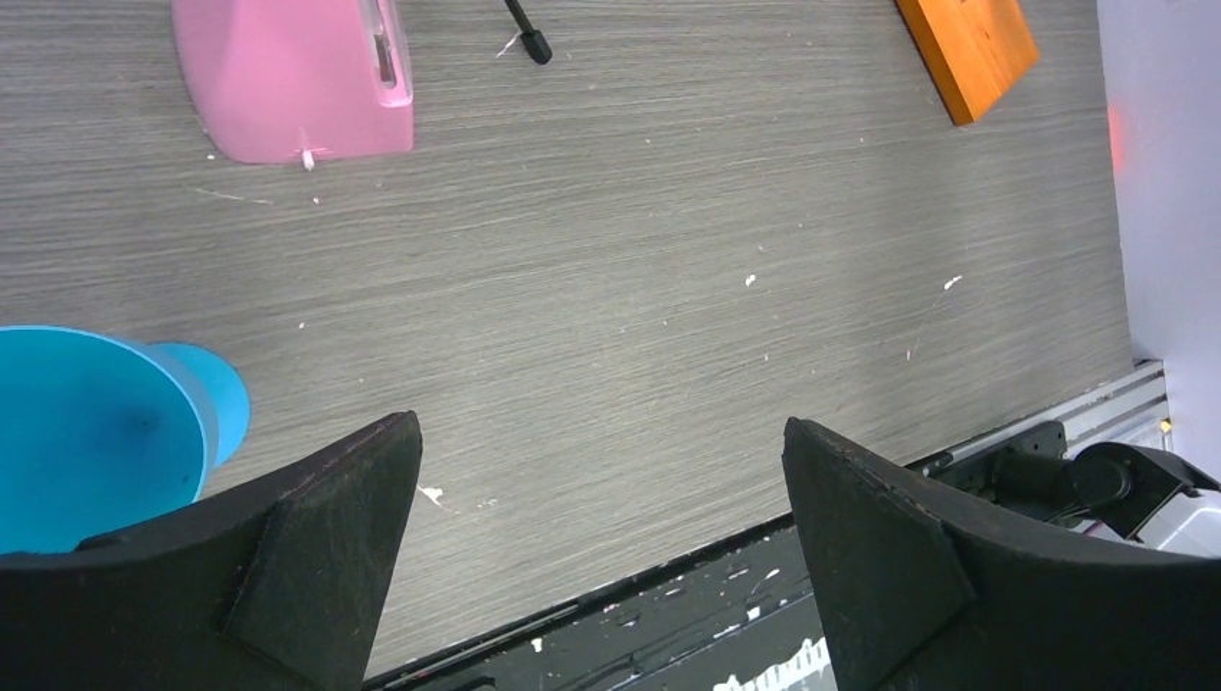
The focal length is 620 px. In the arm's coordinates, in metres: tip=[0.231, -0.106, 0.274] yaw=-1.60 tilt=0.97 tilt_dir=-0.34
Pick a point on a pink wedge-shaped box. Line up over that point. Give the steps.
Pink wedge-shaped box: at (294, 65)
Where the gripper would land: (434, 388)
Offset right in the image ≈ -0.075 m
Offset up in the image ≈ 0.141 m
Image right, in the arm's axes = (cos(yaw), sin(yaw)) = (cos(-1.60), sin(-1.60)) = (-0.029, -1.000)
Image up, in the arm's axes = (-sin(yaw), cos(yaw)) = (1.000, -0.029)
Move = offset right × image right + offset up × image up = -0.075 × (-0.029, -1.000) + 0.141 × (1.000, -0.029) = (0.143, 0.071) m
Target = tip + move = (0.231, -0.106) + (0.143, 0.071) = (0.374, -0.035) m
Length of the move = √(0.143² + 0.071²) = 0.160 m
Lined up to begin with (within 0.02 m)? 0.160 ≥ 0.02, so no
